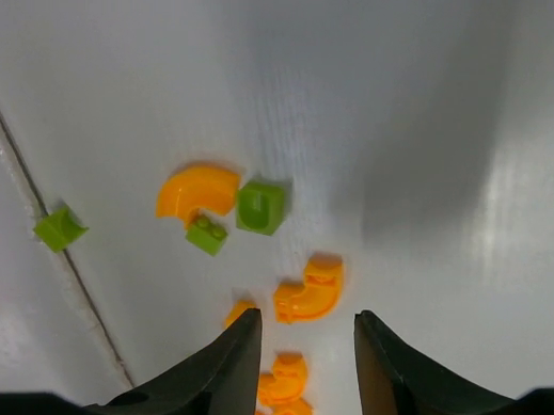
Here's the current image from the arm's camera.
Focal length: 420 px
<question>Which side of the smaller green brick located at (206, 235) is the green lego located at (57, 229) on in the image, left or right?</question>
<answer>Left.</answer>
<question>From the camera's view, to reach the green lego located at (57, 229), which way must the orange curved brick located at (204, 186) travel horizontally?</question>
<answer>Left.</answer>
